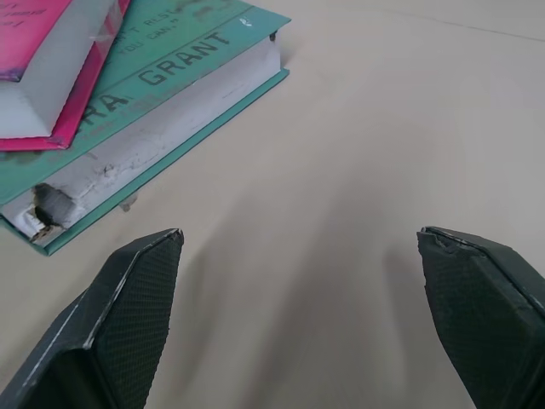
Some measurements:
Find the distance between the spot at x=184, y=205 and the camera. 148 millimetres
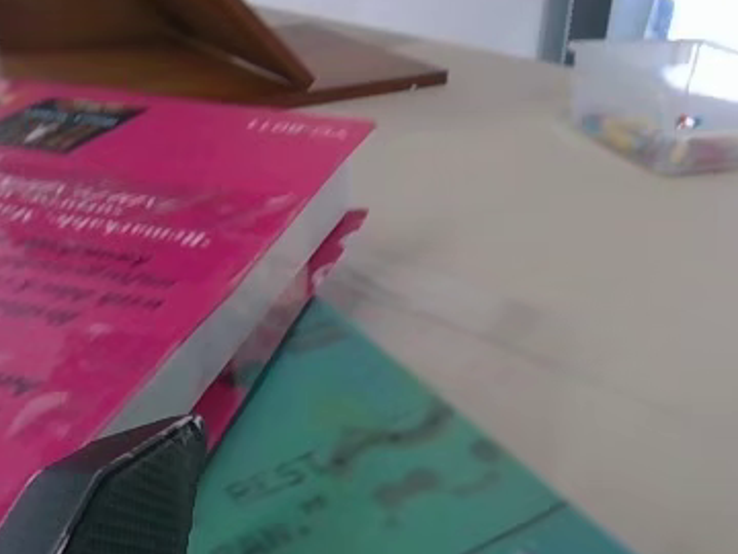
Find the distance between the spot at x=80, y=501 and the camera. 69 millimetres
